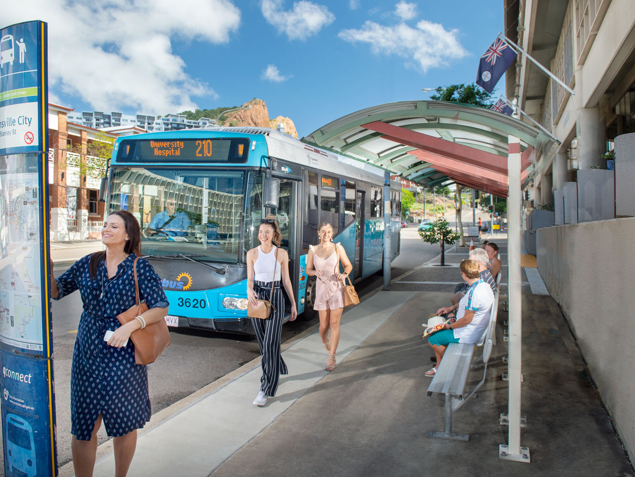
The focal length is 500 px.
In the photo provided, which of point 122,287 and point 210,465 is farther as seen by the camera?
point 210,465

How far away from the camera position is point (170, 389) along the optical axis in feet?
17.7

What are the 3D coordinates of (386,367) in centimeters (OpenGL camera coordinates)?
(81, -152, -601)

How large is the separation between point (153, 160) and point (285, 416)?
4119 millimetres

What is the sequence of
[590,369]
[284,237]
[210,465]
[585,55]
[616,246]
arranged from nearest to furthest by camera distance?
[210,465] < [616,246] < [590,369] < [284,237] < [585,55]

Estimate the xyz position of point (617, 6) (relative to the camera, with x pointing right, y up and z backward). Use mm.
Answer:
(5213, 4032, -8927)

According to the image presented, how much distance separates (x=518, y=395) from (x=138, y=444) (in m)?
2.93

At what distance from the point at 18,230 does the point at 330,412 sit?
3076 millimetres

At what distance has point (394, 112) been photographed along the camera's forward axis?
27.9 ft

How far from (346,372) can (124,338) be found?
346cm

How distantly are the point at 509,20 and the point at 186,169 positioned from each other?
20.4 metres

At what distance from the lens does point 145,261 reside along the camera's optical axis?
10.0 ft

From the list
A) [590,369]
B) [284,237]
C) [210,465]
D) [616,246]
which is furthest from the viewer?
[284,237]

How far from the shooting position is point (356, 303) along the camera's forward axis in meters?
6.00

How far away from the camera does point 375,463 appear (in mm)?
3701

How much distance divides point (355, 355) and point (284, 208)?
2318mm

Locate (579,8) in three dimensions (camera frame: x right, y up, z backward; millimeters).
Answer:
(6630, 5804, -12946)

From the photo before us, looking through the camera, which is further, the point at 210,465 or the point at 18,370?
the point at 210,465

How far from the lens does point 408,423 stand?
4428 mm

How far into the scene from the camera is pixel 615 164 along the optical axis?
578cm

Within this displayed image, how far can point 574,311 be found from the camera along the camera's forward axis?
24.5 ft

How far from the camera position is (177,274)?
260 inches

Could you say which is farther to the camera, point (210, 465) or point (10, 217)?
point (210, 465)
